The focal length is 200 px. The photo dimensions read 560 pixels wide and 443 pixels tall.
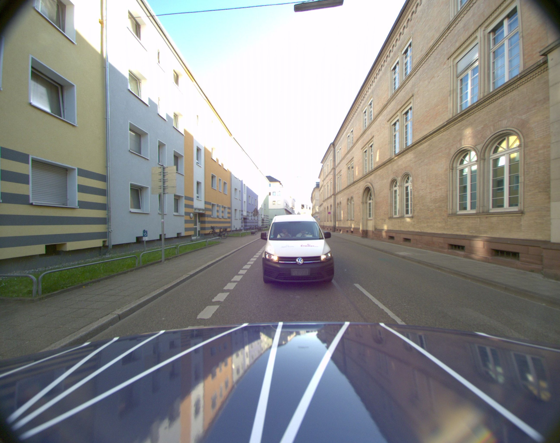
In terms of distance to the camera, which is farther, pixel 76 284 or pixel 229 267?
pixel 229 267

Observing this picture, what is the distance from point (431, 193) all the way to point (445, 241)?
100 inches

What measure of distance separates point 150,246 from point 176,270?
5.16m

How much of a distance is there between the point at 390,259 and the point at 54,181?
13.0 meters

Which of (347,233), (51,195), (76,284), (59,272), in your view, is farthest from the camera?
(347,233)

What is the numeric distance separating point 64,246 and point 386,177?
17.3 metres

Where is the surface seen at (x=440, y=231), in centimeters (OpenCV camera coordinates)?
(756, 38, 934)

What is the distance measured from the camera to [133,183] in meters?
9.18

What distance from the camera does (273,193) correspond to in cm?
6662

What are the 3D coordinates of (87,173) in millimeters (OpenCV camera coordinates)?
(-6966, -1809, 7063)

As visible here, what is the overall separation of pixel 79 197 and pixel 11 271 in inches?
106

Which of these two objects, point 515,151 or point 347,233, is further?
point 347,233

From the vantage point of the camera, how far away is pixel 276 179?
218 feet

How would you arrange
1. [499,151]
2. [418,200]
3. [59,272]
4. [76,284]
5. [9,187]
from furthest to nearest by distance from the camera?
[418,200]
[499,151]
[59,272]
[9,187]
[76,284]

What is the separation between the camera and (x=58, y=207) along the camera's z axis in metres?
6.41

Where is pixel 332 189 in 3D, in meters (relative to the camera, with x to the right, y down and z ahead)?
(8.72, -5.79, 33.54)

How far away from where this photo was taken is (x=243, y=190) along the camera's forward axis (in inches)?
1143

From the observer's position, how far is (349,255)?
10000 mm

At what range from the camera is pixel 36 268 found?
5674 millimetres

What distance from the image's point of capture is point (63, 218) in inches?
248

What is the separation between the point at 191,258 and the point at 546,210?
468 inches

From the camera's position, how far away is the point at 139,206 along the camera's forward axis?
1006 cm
